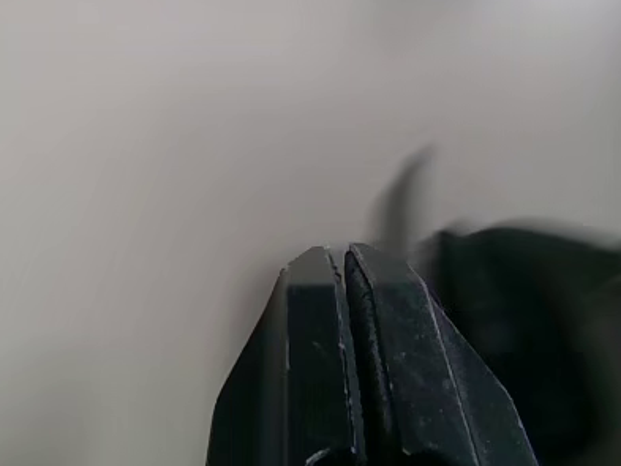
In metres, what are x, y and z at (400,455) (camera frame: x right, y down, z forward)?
(0.008, 0.020, 0.058)

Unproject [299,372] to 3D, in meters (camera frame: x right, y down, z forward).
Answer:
(-0.001, 0.014, 0.065)

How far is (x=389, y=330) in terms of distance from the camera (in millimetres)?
69

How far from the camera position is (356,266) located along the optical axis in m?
0.081

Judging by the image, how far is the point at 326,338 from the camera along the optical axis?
0.227ft

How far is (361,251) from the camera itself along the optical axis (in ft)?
0.275

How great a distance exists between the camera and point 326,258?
0.284 ft

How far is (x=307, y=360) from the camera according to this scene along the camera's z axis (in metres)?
0.066

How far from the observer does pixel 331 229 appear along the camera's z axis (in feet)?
0.633

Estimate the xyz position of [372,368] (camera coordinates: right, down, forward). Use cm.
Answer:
(0.6, 1.4, 6.6)

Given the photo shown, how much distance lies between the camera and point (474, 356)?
0.070 meters

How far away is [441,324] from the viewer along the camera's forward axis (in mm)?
72
